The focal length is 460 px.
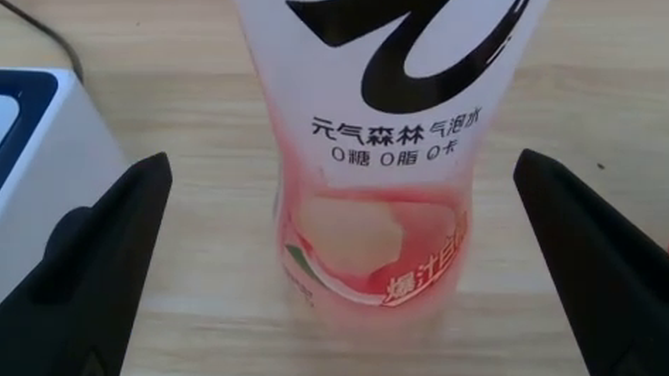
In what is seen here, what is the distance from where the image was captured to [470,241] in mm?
193

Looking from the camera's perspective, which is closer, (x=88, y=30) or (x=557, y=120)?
(x=557, y=120)

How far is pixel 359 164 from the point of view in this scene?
0.322 ft

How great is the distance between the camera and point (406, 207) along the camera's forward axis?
0.364ft

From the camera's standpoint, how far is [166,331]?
6.76 inches

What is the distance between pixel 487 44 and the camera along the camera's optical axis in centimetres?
7.7

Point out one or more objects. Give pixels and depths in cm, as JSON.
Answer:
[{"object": "pink bottle", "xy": [392, 115], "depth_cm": 8.5}]

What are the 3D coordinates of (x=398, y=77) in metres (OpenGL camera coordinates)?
(0.011, 0.019, -0.078)

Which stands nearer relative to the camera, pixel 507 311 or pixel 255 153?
pixel 507 311

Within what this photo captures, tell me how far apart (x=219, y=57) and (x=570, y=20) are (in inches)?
8.84

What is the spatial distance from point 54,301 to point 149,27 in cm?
28.4

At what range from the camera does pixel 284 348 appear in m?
0.167

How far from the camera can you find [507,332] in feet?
0.555

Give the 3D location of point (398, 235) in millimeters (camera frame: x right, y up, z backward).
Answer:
(16, -12, -119)

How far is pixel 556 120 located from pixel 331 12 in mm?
205

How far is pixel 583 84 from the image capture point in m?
0.259

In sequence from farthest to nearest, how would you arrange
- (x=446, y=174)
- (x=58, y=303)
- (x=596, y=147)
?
(x=596, y=147) → (x=446, y=174) → (x=58, y=303)
